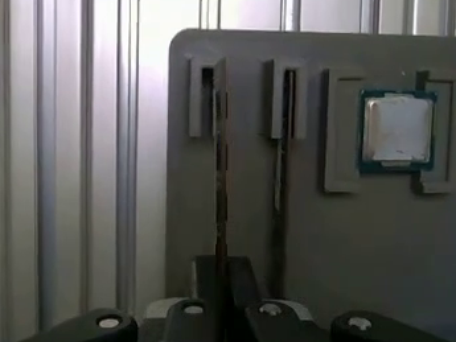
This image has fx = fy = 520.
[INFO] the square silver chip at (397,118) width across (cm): 3
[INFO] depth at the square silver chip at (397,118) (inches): 9
